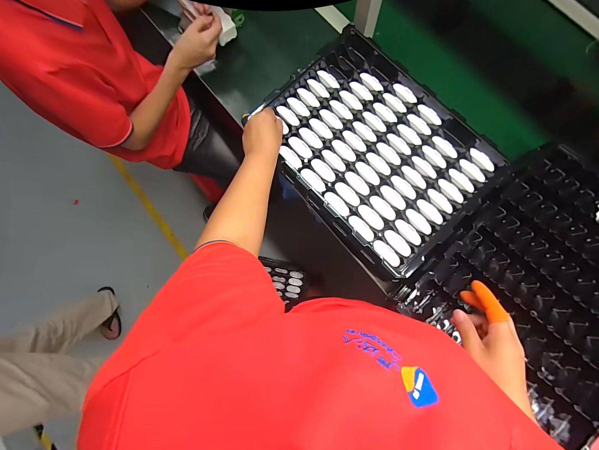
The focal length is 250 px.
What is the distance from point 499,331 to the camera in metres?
0.322

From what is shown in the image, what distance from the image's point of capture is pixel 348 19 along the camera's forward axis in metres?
0.653

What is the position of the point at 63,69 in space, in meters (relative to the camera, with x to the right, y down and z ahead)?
(-0.420, -0.277, 0.451)

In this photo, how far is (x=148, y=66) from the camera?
2.577 ft

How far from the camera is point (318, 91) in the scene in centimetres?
57.5

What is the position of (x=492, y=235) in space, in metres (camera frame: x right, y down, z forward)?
(0.373, 0.020, 0.491)

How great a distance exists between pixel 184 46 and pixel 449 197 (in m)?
0.657

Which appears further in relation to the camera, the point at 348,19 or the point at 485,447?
the point at 348,19

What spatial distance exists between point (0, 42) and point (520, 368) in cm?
86.6

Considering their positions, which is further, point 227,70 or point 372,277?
point 227,70

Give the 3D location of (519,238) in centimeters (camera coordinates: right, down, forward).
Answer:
(43.0, 2.6, 49.6)

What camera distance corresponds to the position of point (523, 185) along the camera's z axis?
1.710 ft

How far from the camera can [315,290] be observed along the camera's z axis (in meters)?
1.264

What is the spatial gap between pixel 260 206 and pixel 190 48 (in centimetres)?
42.4

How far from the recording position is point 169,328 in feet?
0.475

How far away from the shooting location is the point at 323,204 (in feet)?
1.697

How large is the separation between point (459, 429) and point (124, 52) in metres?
0.932

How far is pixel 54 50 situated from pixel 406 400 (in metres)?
0.681

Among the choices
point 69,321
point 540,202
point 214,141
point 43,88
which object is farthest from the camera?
point 69,321

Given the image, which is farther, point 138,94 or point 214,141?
point 214,141

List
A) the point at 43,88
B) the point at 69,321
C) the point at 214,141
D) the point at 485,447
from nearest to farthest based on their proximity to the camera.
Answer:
the point at 485,447 → the point at 43,88 → the point at 214,141 → the point at 69,321

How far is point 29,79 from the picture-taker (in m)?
0.426

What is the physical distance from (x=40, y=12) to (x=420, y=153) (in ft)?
2.406
